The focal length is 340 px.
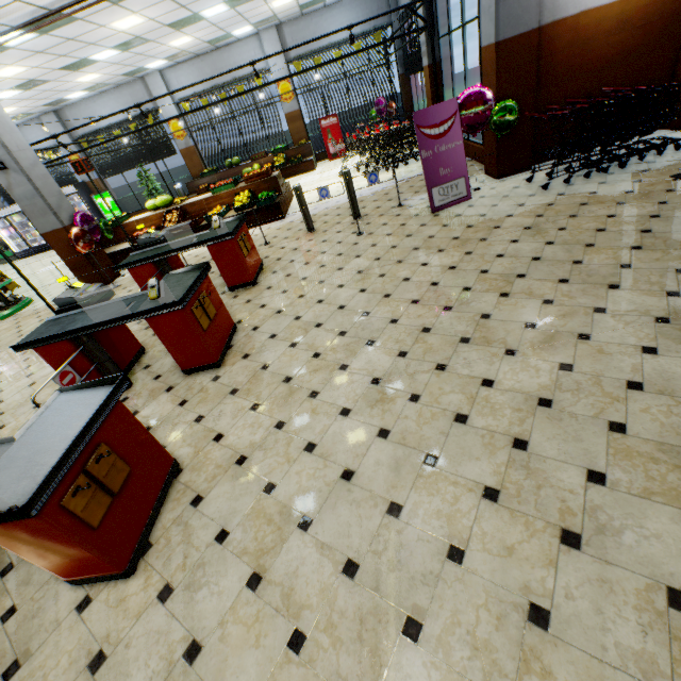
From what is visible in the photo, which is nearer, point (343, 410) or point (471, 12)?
point (343, 410)

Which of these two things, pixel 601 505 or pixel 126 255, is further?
pixel 126 255

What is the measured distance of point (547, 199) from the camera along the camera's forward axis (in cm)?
555

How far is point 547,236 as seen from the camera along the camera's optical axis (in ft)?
15.0

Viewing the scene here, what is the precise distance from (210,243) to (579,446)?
5.44 meters

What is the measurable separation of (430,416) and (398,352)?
90 cm

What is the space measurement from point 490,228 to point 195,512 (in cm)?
532

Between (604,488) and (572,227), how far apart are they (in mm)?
3874

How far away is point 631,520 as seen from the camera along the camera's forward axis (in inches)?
73.3

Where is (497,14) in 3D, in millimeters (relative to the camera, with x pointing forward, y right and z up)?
(5559, 2562, 5324)

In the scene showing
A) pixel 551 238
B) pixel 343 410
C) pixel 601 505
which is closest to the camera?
pixel 601 505

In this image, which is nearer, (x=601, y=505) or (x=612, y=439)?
(x=601, y=505)

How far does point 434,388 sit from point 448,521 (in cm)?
114

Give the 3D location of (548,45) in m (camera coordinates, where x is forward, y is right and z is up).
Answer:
(5.98, 3.66, 5.19)

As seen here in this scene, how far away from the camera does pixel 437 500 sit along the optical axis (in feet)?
7.31

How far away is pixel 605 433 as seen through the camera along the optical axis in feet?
7.47

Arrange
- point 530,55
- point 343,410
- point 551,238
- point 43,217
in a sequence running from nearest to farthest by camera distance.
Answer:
point 343,410 < point 551,238 < point 530,55 < point 43,217

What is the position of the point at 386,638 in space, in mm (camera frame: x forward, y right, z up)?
(1748, 238, -1532)

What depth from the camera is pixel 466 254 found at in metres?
4.80

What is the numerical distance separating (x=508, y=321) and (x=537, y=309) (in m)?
0.35

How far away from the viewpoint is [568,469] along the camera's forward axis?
7.08 feet

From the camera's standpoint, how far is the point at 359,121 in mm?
15359

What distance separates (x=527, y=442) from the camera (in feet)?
7.80
